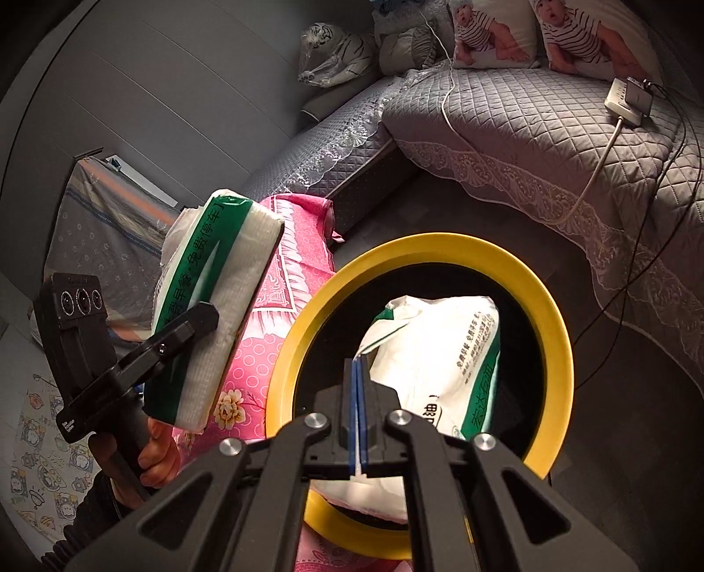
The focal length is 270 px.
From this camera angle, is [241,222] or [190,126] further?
[190,126]

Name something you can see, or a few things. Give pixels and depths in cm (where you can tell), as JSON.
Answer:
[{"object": "power strip", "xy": [620, 101]}, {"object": "yellow-rimmed bin", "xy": [559, 352], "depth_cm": 12.2}, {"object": "grey quilted sofa", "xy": [528, 131], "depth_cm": 34.7}]

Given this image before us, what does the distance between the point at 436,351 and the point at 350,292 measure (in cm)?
16.4

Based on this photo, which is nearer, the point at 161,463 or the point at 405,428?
the point at 405,428

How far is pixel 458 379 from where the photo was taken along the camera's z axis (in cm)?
12.7

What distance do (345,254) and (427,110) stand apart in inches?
29.56

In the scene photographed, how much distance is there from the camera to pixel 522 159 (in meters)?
0.399

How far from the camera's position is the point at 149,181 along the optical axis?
4.837 ft

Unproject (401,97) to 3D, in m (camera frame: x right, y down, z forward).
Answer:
(0.187, -0.760, 0.795)

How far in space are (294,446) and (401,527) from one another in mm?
150

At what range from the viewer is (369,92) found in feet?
3.939

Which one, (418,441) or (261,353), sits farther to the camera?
(261,353)

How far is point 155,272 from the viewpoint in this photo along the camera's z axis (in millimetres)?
1442

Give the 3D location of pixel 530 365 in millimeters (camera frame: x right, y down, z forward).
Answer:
(123, 46, 152)

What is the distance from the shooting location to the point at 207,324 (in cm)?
14.1

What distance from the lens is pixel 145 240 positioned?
4.268 feet

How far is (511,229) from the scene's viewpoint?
709mm

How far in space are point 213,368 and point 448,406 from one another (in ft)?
0.453
